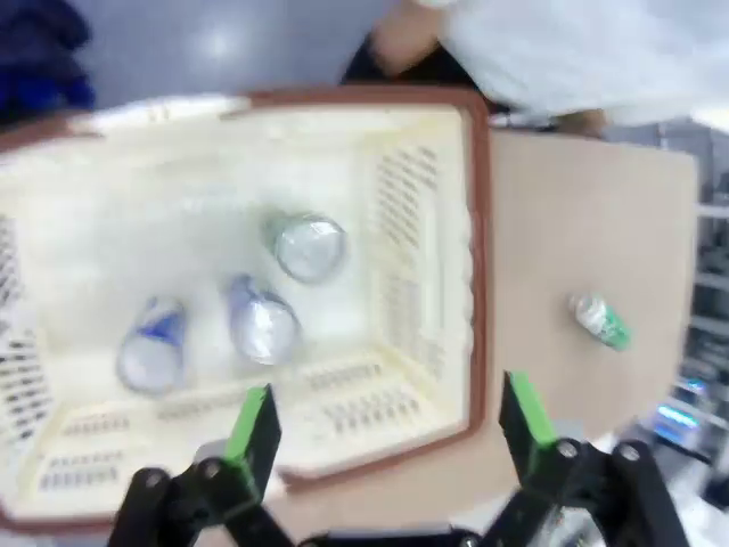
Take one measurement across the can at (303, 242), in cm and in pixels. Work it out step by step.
Actual span ≈ 4.9 cm
Endpoints: (301, 281), (305, 213)
Span in the image = √((305 − 301)² + (281 − 213)²) = 68 px
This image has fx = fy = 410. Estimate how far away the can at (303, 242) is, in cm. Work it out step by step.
Depth = focal length × actual span ÷ span in the image = 410 × 4.9 ÷ 68 = 29.5 cm
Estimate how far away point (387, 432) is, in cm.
30.2
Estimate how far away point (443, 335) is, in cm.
31.4
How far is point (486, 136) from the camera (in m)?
0.24
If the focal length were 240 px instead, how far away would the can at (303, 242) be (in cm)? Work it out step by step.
Depth = focal length × actual span ÷ span in the image = 240 × 4.9 ÷ 68 = 17.3 cm
